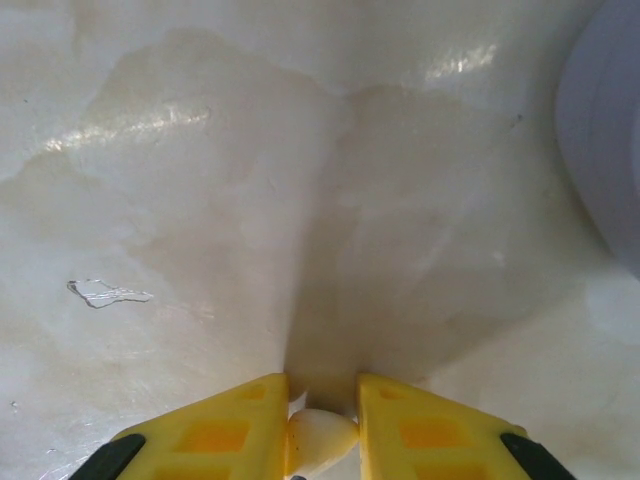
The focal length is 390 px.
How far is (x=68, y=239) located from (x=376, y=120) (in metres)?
0.064

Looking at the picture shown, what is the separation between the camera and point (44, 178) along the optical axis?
2.86 inches

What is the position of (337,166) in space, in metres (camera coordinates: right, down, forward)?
(0.003, -0.014, 0.070)

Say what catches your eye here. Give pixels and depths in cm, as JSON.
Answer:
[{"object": "marbled table", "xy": [201, 200], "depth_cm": 7.4}, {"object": "whitish earbud", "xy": [320, 440], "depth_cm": 8.6}]

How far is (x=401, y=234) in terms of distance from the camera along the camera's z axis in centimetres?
7.5

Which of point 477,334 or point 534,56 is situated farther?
point 477,334

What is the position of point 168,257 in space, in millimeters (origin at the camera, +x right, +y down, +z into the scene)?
(-30, 3, 79)

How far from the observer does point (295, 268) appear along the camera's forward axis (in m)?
0.079

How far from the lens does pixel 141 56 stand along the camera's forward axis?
6.4 cm

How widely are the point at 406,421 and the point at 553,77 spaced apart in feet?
0.207

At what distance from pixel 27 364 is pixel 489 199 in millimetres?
108

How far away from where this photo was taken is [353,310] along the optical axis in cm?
8.2

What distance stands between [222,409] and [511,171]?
0.068 meters

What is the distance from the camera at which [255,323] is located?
8.4cm

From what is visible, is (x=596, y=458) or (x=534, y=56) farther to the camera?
(x=596, y=458)

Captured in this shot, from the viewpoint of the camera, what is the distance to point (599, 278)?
3.04 inches

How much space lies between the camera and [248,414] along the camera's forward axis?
7.1 cm

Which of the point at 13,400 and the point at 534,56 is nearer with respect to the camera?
the point at 534,56
